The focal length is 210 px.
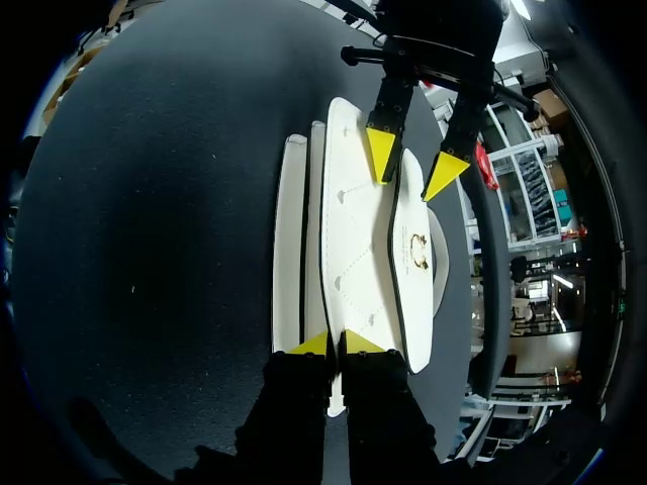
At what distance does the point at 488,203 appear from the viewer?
785mm

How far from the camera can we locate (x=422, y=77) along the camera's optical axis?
0.338 feet

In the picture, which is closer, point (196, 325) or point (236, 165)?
point (196, 325)

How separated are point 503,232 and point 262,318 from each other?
143.7 cm

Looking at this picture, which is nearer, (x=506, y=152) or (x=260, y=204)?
(x=260, y=204)

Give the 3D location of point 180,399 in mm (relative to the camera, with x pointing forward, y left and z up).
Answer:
(82, 98, -94)

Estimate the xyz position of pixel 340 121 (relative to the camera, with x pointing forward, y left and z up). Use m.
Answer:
(0.118, -0.003, 0.082)

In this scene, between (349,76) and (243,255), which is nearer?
(243,255)

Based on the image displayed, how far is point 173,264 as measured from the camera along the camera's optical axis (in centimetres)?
9.9

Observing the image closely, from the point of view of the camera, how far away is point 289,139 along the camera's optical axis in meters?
0.158

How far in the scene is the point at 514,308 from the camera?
409.4cm

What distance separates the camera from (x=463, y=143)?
115 millimetres

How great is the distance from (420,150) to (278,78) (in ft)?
0.890

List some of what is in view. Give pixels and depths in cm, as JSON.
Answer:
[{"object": "white handbag", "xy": [355, 233], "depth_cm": 11.6}]

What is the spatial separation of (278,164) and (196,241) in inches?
3.41

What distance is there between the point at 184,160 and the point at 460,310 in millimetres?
456

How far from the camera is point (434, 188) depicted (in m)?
0.131

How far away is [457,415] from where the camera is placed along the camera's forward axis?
13.56 inches
